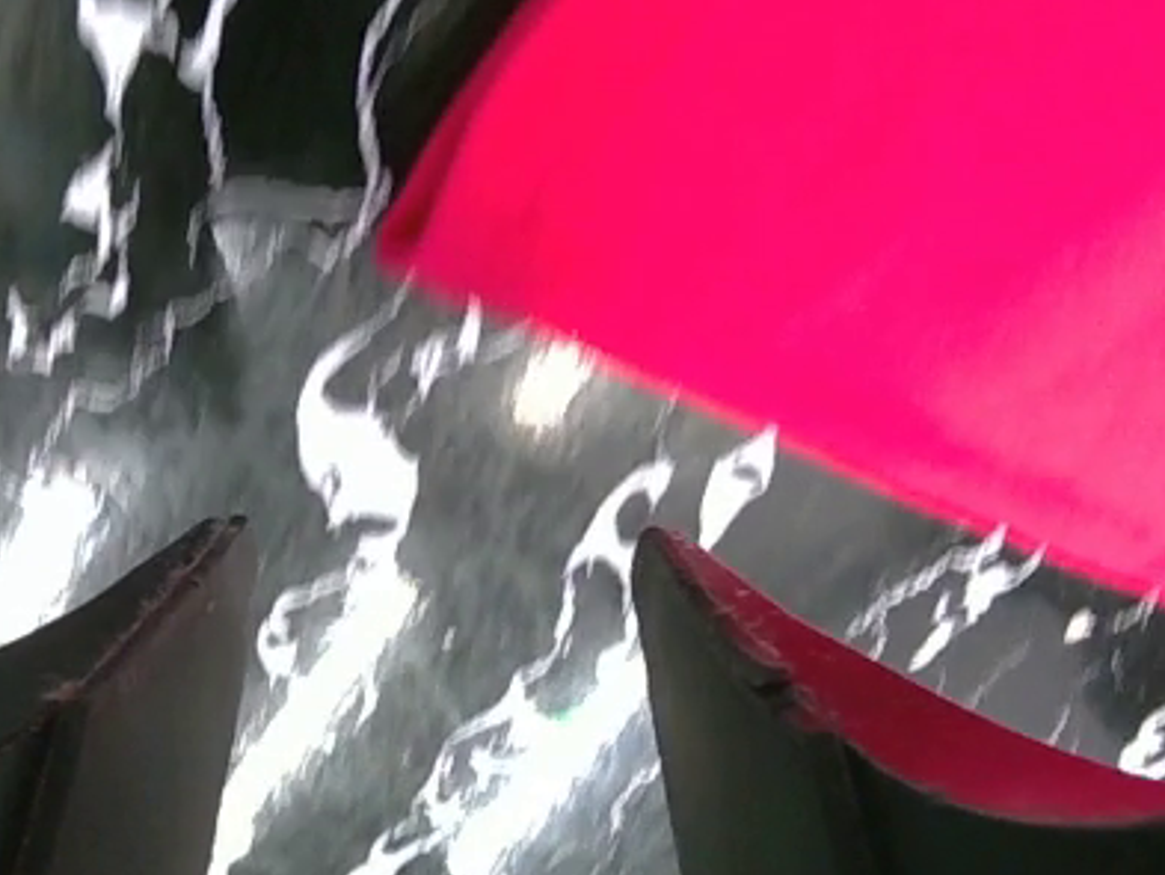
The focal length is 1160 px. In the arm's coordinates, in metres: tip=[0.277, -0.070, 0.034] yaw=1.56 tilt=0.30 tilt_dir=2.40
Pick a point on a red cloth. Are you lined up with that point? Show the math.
Red cloth: at (938, 117)
Where the gripper would land: (409, 435)
Gap right in the picture ≈ 0.071 m
Gap up in the picture ≈ 0.046 m
Picture right, in the arm's axes = (cos(yaw), sin(yaw)) = (cos(1.56), sin(1.56)) = (0.011, 1.000)
Picture up, in the arm's axes = (-sin(yaw), cos(yaw)) = (-1.000, 0.011)
Move = gap right × picture right + gap up × picture up = 0.071 × (0.011, 1.000) + 0.046 × (-1.000, 0.011) = (-0.045, 0.072) m
Target = tip + move = (0.277, -0.070) + (-0.045, 0.072) = (0.232, 0.002) m
Distance to move = √((-0.045)² + 0.072²) = 0.085 m
Lined up (within 0.02 m)? 0.085 ≥ 0.02, so no
